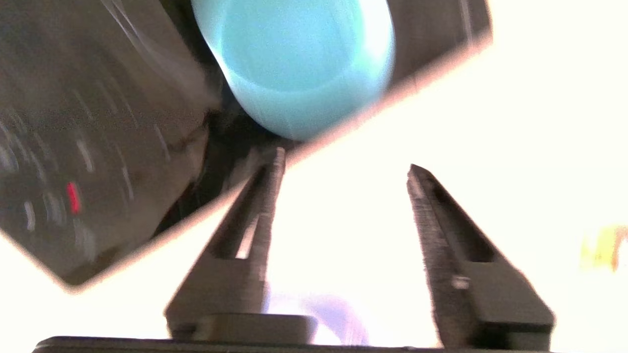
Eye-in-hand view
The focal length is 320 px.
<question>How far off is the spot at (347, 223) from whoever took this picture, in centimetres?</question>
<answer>28.9 centimetres.</answer>
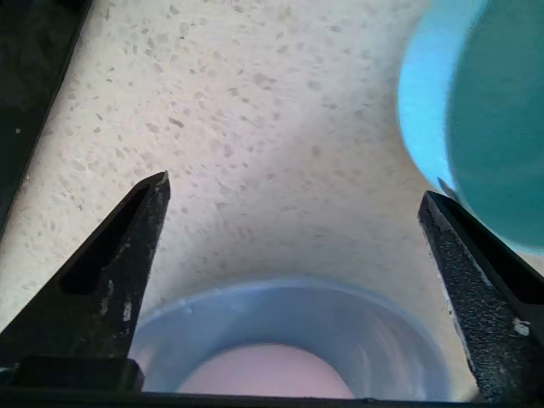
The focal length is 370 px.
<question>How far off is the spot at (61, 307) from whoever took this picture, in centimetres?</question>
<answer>6.9 centimetres.</answer>
